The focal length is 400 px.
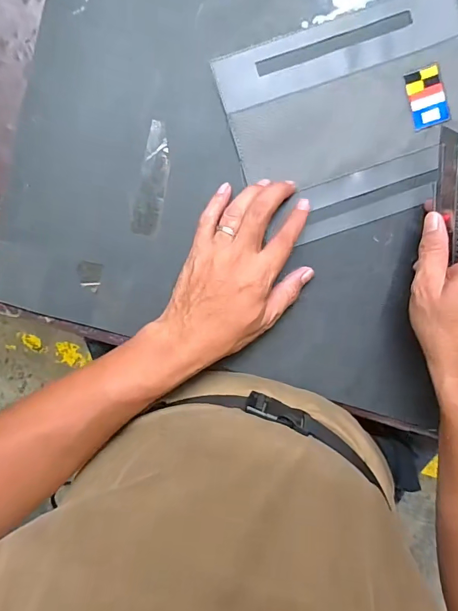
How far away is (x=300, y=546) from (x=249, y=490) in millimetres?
44

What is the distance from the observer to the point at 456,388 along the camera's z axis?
0.978 feet

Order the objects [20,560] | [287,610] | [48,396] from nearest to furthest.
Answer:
1. [287,610]
2. [20,560]
3. [48,396]

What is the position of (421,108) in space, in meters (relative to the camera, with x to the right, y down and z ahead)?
(0.173, -0.177, 0.346)

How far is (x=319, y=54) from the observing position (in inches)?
13.70

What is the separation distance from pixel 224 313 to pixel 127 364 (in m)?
0.090

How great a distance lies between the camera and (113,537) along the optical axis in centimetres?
22.2

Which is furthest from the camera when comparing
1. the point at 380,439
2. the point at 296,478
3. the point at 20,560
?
the point at 380,439

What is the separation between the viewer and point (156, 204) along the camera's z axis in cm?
37.4

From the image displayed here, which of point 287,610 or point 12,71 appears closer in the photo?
point 287,610

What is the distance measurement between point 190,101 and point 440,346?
29.7cm

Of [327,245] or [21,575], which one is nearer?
[21,575]

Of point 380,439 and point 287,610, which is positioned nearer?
point 287,610

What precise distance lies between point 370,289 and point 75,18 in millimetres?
354

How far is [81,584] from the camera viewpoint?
0.646ft

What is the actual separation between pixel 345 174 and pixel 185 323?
198 millimetres

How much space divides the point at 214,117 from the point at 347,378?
275 millimetres

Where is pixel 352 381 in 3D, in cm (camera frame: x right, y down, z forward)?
(12.4, 7.6, 38.8)

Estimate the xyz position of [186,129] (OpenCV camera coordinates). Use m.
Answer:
(-0.038, -0.157, 0.361)

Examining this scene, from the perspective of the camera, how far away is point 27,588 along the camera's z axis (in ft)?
0.648

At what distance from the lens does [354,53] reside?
0.346 metres

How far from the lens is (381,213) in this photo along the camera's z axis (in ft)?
1.189

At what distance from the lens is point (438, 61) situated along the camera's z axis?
339 millimetres
